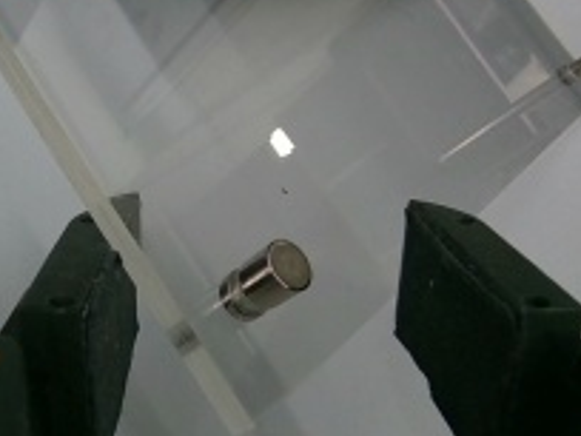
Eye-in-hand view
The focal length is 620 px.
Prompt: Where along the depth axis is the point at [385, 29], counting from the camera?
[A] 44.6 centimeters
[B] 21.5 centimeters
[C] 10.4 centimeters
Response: B

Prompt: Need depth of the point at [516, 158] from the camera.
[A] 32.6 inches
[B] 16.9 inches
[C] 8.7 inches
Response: C

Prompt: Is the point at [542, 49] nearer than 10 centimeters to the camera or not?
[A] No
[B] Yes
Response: A

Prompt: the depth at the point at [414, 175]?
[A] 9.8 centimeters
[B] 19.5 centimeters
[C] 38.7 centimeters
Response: B

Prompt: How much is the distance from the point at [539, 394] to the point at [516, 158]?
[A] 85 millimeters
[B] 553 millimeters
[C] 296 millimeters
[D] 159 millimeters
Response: D

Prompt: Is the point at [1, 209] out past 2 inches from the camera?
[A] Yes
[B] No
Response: A

